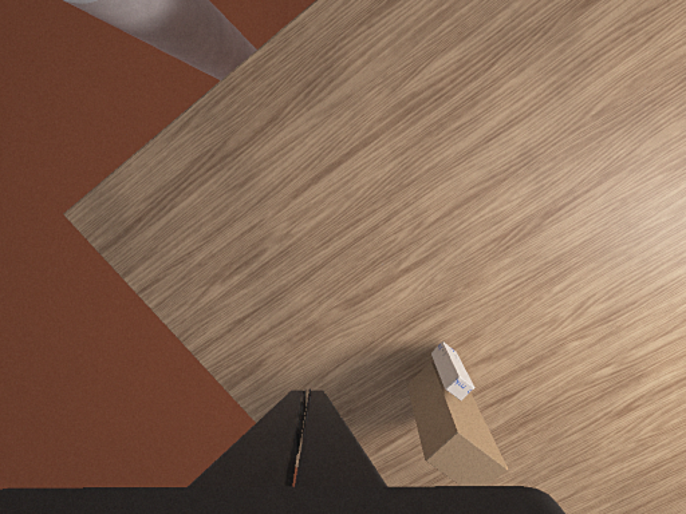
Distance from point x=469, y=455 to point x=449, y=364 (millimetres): 82
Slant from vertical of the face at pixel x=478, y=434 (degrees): 0
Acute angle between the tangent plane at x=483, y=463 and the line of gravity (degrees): 90
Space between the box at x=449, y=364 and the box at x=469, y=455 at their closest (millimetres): 7
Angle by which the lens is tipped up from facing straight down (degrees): 16
